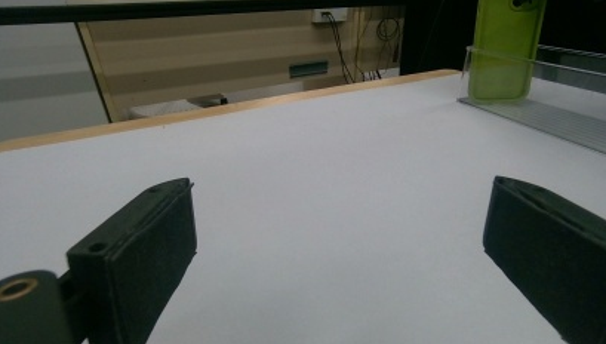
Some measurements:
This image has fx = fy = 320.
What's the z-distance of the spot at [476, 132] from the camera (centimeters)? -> 36.5 cm
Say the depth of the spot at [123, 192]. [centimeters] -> 27.0 cm
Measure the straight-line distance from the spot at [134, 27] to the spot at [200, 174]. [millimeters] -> 1179 mm
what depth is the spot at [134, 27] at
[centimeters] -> 119.4 cm
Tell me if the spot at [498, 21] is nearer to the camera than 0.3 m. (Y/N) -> N
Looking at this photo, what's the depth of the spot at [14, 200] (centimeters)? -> 26.0 cm
